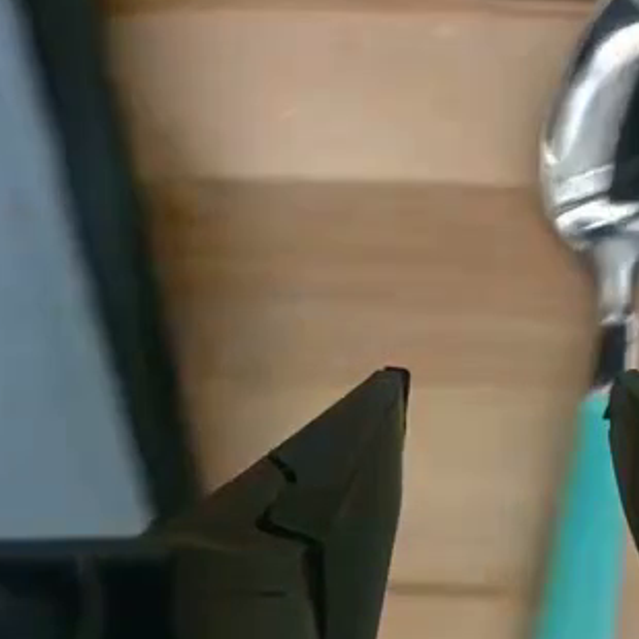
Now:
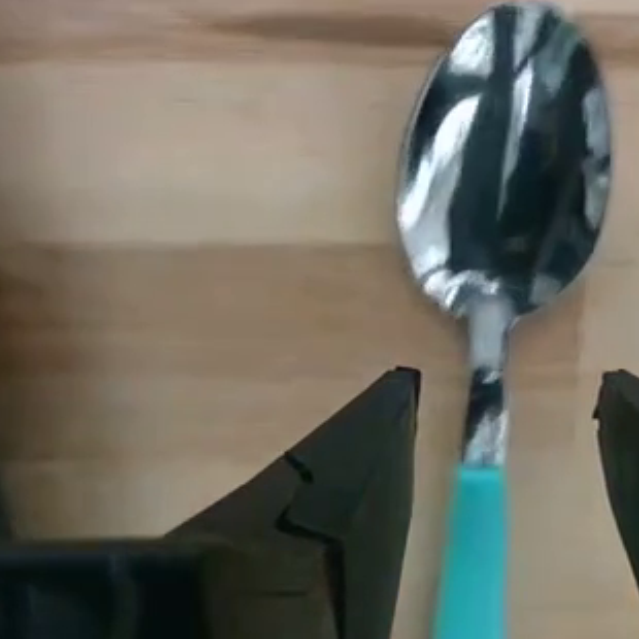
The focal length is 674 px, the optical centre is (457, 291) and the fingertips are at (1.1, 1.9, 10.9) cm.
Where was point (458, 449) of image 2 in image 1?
[587, 381]
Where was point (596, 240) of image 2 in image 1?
out of view
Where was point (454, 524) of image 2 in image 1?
[576, 463]
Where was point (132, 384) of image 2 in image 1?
[299, 308]
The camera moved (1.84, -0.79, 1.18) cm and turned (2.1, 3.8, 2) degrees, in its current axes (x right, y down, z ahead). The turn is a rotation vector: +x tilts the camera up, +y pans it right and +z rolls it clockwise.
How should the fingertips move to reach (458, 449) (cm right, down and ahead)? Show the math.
Match in image 1: (587, 381)
Lens distortion: small
With the camera's turn undone = (587, 381) rotated by (-2.1, -3.8, -2) degrees = (545, 401)
Shift in x = 545 - 458 = 87 px
Pixels from centre = 545 - 457 = 88 px
Depth = (focal length * move right - pixels from centre * move ahead) / shift = (674 * 1.84 - 88 * 1.18) / 87 = (1240.16 - 103.84) / 87 = 1136.32 / 87 = 13.1 cm
Right of the camera = (x - centre x) * depth / focal length = (458 - 457) * 13.1 / 674 = 0.0 cm
Down from the camera = (y - centre y) * depth / focal length = (449 - 291) * 13.1 / 674 = 3.1 cm
From the fingertips = (right, down, depth) - fingertips = (0.0, 3.1, 13.1) - (1.1, 1.9, 10.9) = (-1.1, 1.2, 2.2) cm
Would closing now pinch that exact spot? no
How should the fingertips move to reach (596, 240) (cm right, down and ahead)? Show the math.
Match in image 1: out of view, so can't triangulate
Depth by eye ≈ 12.3 cm
Right of the camera = (x - centre x) * depth / focal length = (596 - 457) * 12.3 / 674 = 2.5 cm
Down from the camera = (y - centre y) * depth / focal length = (240 - 291) * 12.3 / 674 = -0.9 cm
From the fingertips = (right, down, depth) - fingertips = (2.5, -0.9, 12.3) - (1.1, 1.9, 10.9) = (1.4, -2.8, 1.4) cm
Would closing now pinch that exact spot? no
